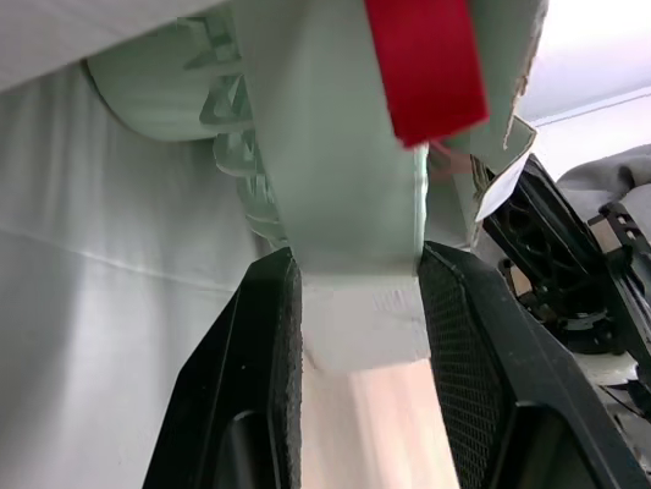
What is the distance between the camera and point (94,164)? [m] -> 0.121 m
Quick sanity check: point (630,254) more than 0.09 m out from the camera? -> yes
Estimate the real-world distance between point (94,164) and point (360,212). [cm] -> 7.7 cm
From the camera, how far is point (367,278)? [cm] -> 9.5 cm
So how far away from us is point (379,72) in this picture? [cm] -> 6.2 cm
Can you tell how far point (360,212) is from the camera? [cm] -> 8.0 cm
